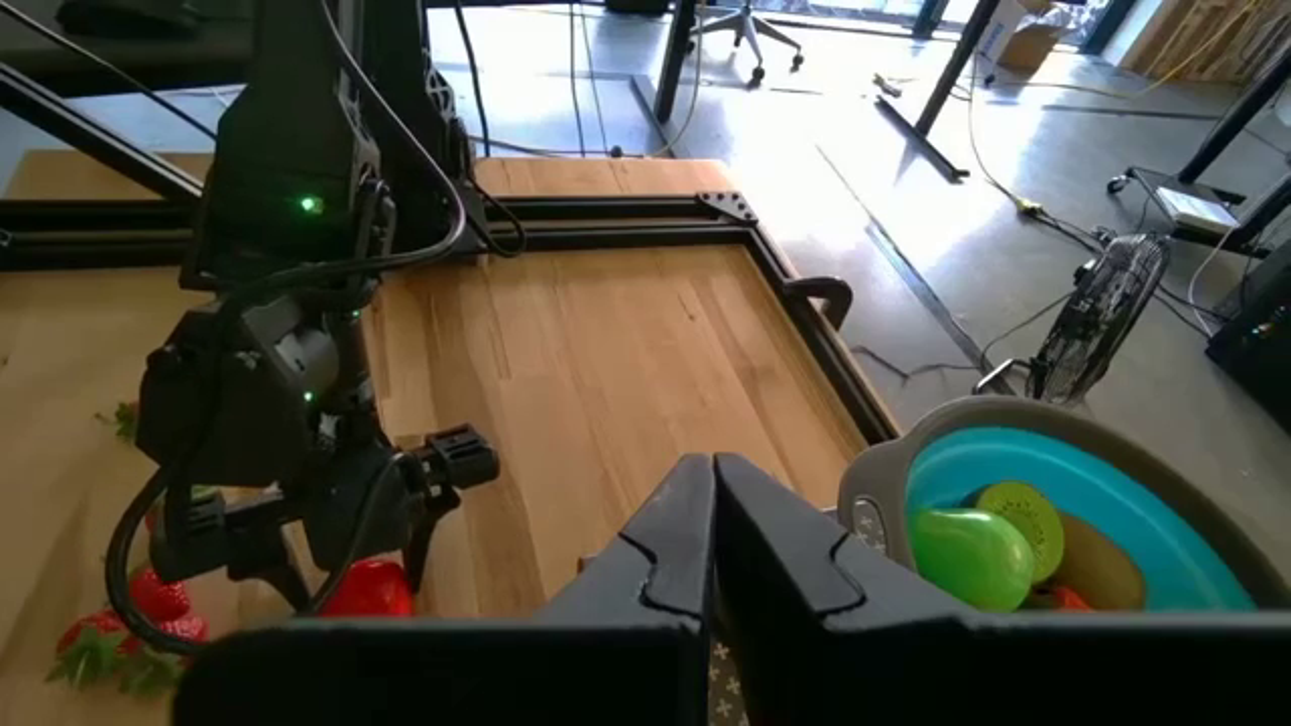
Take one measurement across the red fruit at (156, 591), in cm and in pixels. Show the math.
True size ≈ 3.7 cm
Edge pixels: (137, 572), (181, 616)
Apparent size = sqrt((181 - 137)^2 + (616 - 572)^2) = 62 px
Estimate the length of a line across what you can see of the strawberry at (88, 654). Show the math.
True size ≈ 3.3 cm
Edge pixels: (67, 631), (107, 675)
Apparent size = sqrt((107 - 67)^2 + (675 - 631)^2) = 59 px
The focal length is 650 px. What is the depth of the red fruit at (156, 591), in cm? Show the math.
Depth = focal length * true size / apparent size = 650 * 3.7 / 62 = 38.8 cm
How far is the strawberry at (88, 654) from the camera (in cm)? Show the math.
Depth = focal length * true size / apparent size = 650 * 3.3 / 59 = 36.4 cm
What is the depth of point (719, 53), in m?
3.496
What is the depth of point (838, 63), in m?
3.795
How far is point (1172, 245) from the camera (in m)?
2.998
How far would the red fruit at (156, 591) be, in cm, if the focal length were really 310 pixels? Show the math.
Depth = focal length * true size / apparent size = 310 * 3.7 / 62 = 18.5 cm
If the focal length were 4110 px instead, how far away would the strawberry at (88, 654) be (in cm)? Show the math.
Depth = focal length * true size / apparent size = 4110 * 3.3 / 59 = 229.9 cm
